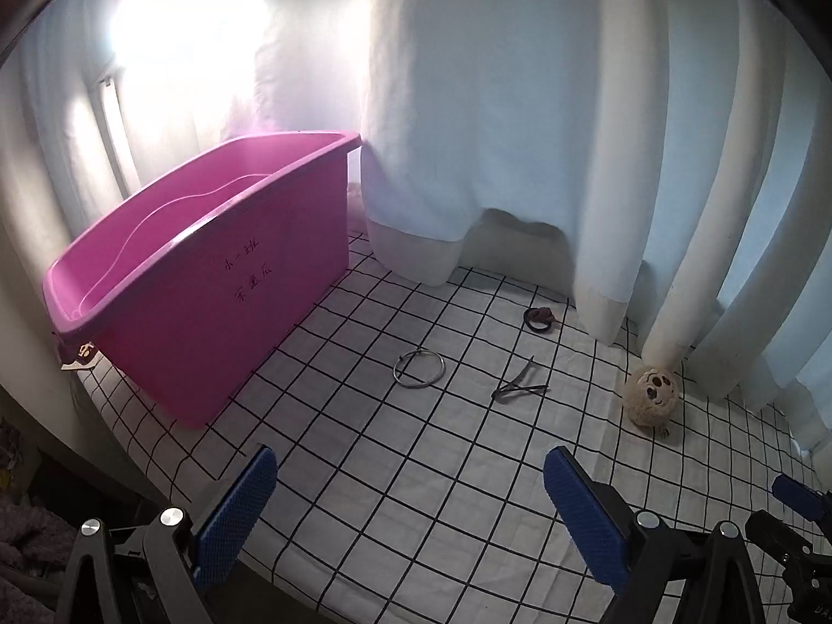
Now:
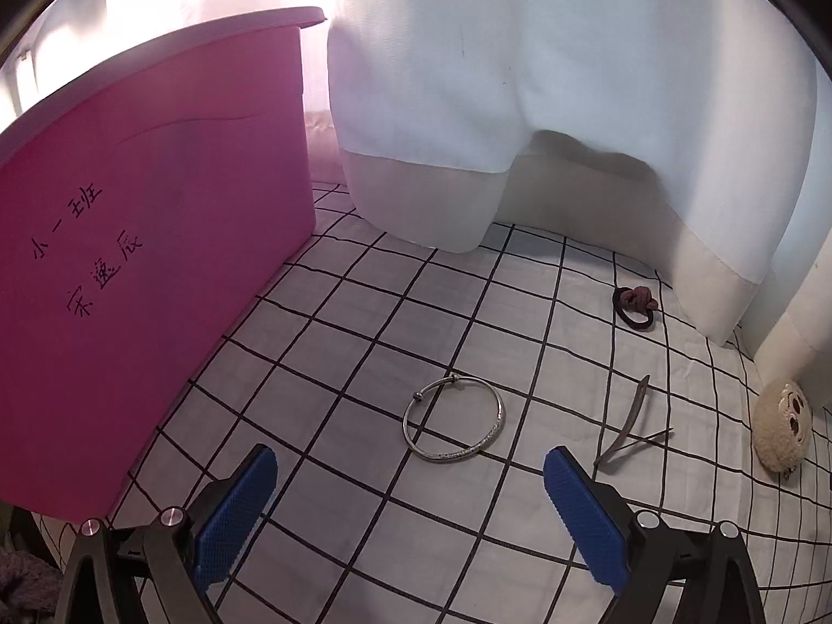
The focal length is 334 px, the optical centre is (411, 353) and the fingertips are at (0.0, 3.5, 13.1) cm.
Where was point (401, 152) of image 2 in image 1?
[401, 226]
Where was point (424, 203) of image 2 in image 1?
[414, 256]
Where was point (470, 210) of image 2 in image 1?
[440, 262]
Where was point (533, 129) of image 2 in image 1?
[483, 209]
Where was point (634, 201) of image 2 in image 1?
[552, 253]
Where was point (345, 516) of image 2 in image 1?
[361, 410]
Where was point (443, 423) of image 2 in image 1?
[413, 371]
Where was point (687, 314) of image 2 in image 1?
[583, 325]
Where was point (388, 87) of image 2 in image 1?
[395, 191]
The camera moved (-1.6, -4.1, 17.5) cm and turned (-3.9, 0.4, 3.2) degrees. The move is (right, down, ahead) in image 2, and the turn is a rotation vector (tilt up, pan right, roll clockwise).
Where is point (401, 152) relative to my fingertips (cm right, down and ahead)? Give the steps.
Match in image 1: (401, 226)
Lens distortion: too large to triangulate
Depth ≈ 20.0 cm
Right of the camera ≈ -0.7 cm
Down from the camera ≈ -13.8 cm
Offset = (right, down, depth) - fingertips = (-0.7, -13.8, 20.0) - (0.0, 3.5, 13.1) = (-0.7, -17.3, 6.9) cm
Between the fingers? no
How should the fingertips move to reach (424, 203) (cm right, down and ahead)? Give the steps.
Match in image 1: (414, 256)
Lens distortion: too large to triangulate
Depth ≈ 22.4 cm
Right of the camera ≈ 1.0 cm
Down from the camera ≈ -10.8 cm
Offset = (right, down, depth) - fingertips = (1.0, -10.8, 22.4) - (0.0, 3.5, 13.1) = (1.0, -14.3, 9.3) cm
Between the fingers? no
